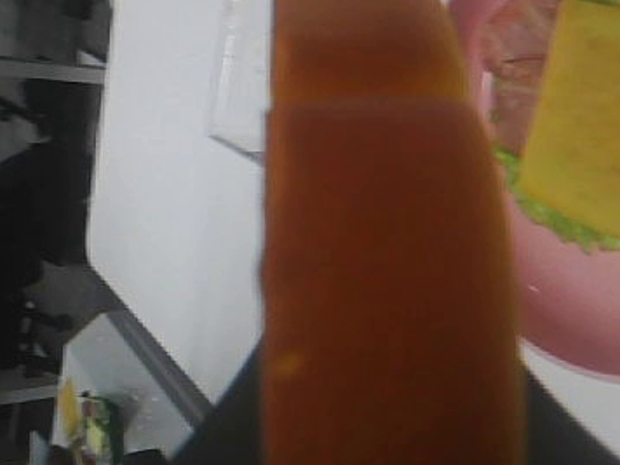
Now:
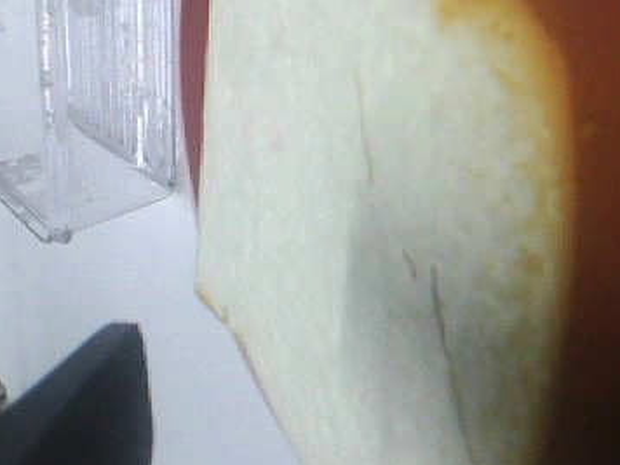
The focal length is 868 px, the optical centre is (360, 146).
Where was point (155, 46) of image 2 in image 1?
hidden
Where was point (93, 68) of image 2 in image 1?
hidden
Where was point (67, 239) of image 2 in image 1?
hidden
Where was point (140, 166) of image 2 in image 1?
hidden
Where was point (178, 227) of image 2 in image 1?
hidden
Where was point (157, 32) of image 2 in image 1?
hidden
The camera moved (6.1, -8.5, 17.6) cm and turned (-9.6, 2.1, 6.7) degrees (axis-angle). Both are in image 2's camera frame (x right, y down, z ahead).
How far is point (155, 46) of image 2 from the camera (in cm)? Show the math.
Same point in image 1: hidden, so can't triangulate
Estimated depth ≈ 32.1 cm
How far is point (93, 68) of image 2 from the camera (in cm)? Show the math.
Same point in image 1: hidden, so can't triangulate
Estimated depth ≈ 36.8 cm
